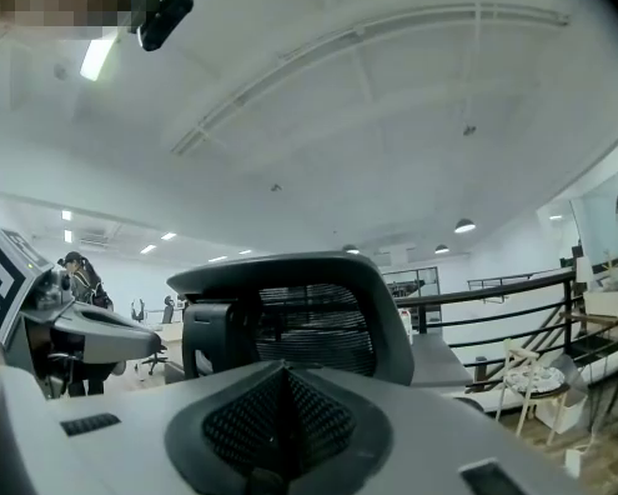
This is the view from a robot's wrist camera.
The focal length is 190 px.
As seen in the photo, which lies farther from the camera: point <322, 114> or point <129, 208>?
Answer:
point <322, 114>
Find which of point <277, 120> and point <383, 151> lies farther from the camera.
Answer:
point <383, 151>
Depth order question: does point <176, 111> come after point <398, 138> going away from the camera? Reply YES or NO.
Answer:
NO
Is point <431, 124> less than 5 m away from where the picture was taken? Reply YES or NO.
Answer:
YES
